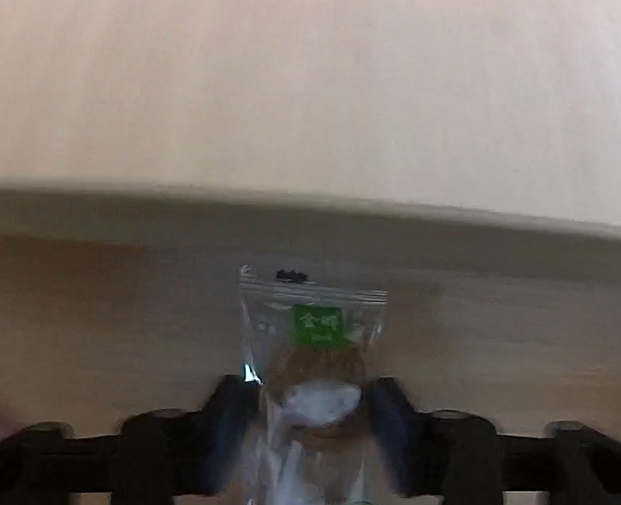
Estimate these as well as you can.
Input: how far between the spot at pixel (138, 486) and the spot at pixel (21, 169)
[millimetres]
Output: 51 mm.
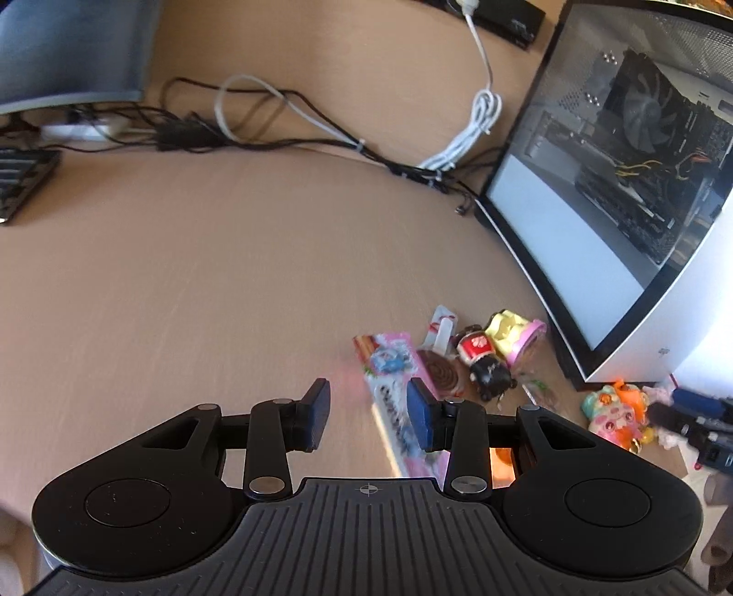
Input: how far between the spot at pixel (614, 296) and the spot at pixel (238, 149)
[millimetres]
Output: 502 mm.
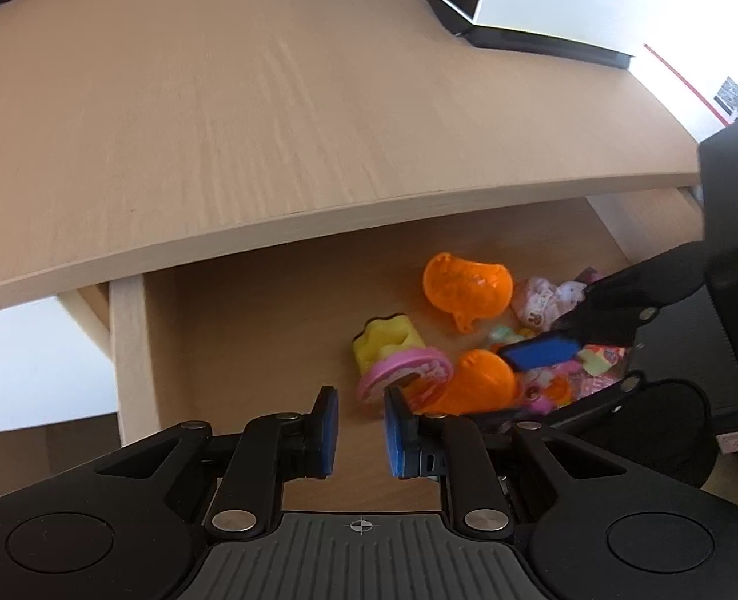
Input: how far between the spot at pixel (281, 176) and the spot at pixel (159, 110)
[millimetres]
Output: 75 mm.
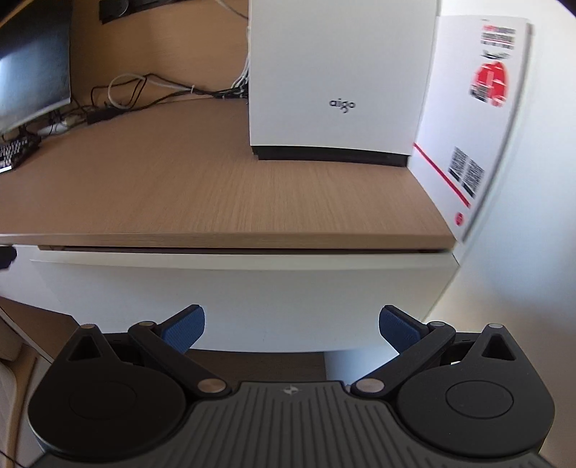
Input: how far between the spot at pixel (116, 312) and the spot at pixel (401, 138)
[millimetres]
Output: 420 mm.
